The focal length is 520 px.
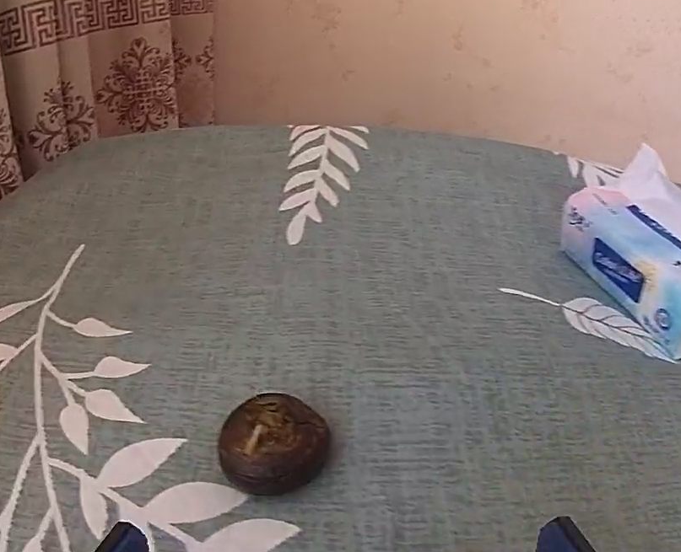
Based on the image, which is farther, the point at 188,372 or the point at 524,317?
the point at 524,317

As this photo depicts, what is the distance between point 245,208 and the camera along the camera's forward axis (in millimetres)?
354

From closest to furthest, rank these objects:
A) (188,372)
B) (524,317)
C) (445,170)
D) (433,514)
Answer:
(433,514) → (188,372) → (524,317) → (445,170)

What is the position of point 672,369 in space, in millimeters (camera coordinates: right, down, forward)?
(183, 43, 241)

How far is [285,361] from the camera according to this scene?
232 millimetres

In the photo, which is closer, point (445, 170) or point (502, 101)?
point (445, 170)

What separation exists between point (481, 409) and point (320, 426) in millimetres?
74

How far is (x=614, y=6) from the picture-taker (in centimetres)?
86.3

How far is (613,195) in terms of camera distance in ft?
1.053

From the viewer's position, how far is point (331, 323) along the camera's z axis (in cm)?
25.7

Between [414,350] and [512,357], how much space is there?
0.161ft

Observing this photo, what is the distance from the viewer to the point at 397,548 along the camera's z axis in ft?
0.521

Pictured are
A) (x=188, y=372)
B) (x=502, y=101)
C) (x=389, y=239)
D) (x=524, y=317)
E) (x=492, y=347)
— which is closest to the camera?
(x=188, y=372)

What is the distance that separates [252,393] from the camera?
214mm

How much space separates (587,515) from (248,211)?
276mm

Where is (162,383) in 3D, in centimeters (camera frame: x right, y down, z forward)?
(-7.9, 4.5, 21.6)

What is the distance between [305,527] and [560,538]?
0.102 meters

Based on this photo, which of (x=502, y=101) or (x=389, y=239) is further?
(x=502, y=101)

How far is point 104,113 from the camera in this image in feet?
2.124

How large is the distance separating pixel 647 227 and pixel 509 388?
0.161m

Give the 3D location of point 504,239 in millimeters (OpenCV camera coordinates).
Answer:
(111, -27, 344)

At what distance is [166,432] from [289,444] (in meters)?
0.057

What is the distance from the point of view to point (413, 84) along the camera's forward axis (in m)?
0.998
